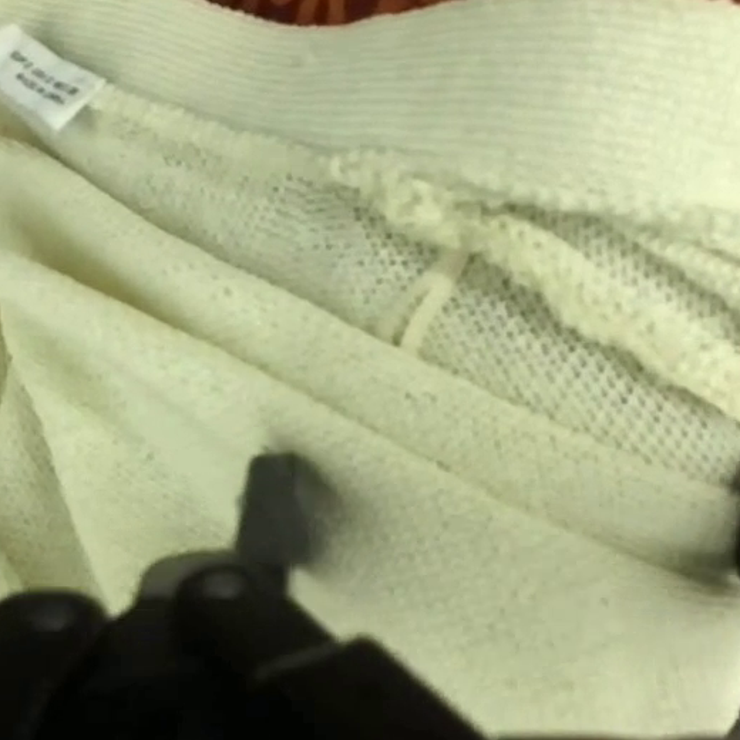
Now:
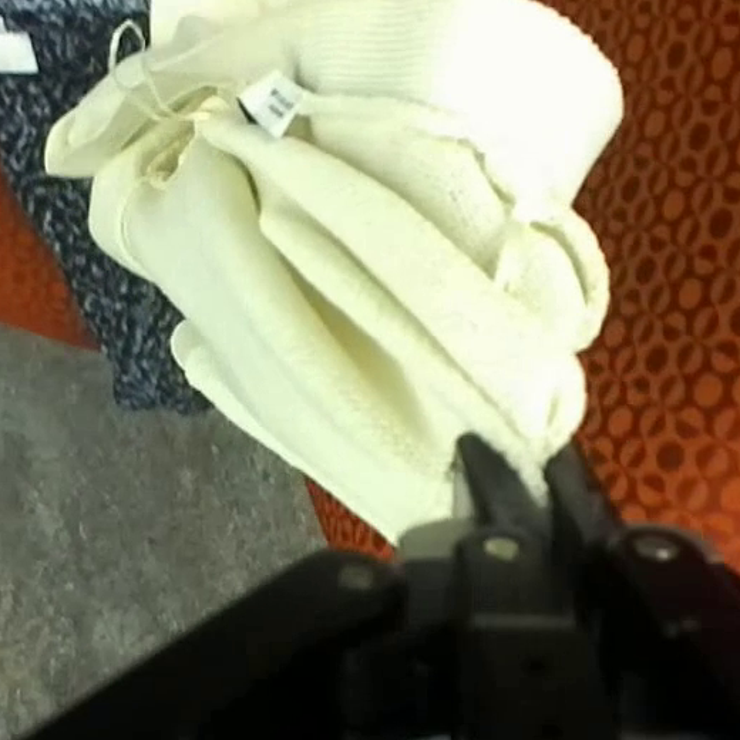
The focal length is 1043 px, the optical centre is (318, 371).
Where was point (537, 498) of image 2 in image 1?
on the gripper
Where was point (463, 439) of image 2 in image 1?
moved
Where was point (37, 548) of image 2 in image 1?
out of view
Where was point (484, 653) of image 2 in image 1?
on the gripper
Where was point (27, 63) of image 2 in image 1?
out of view
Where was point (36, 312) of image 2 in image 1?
out of view
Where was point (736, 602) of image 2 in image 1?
on the gripper
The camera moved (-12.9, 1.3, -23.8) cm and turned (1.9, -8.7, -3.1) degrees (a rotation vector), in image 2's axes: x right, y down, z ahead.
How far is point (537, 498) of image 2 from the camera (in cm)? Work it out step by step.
Same point in image 1: it moves with the camera, so can't triangulate
Estimated depth ~ 15.1 cm
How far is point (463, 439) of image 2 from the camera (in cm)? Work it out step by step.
Same point in image 1: it moved, so can't triangulate
Estimated depth ~ 16.4 cm
